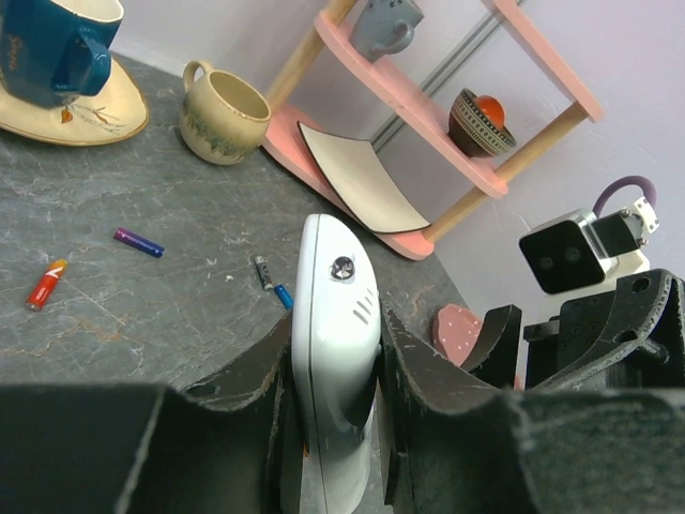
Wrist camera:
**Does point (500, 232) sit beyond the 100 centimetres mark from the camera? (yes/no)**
No

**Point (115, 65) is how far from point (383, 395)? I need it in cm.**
About 52.5 centimetres

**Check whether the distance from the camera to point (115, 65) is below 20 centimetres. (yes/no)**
No

